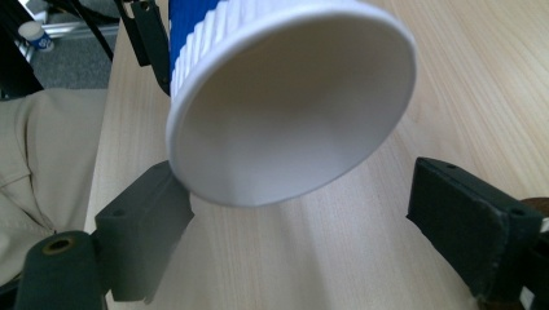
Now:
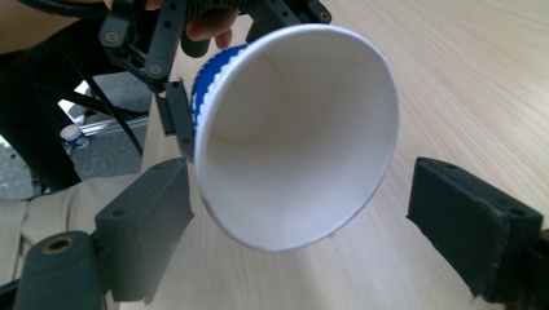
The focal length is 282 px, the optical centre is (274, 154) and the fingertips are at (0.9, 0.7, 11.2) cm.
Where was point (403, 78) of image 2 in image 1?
[420, 17]
